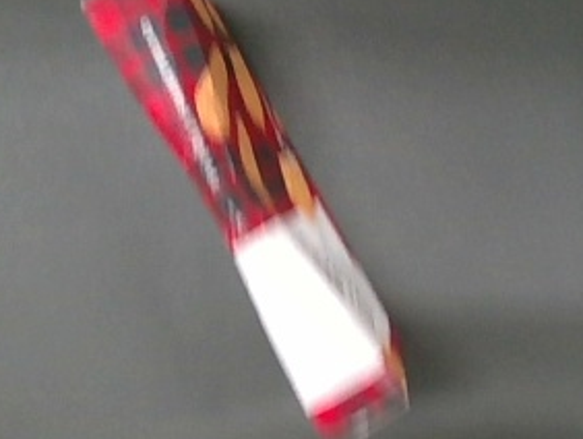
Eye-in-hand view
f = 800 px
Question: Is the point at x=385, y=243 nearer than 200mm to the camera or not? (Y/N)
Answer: N.

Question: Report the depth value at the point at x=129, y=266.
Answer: Measured from the camera, the point at x=129, y=266 is 441mm away.

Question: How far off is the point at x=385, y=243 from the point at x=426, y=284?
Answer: The distance separating the point at x=426, y=284 and the point at x=385, y=243 is roughly 31mm.

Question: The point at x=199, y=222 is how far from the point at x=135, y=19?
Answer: In the real scene, the point at x=135, y=19 and the point at x=199, y=222 are separated by 126mm, point to point.

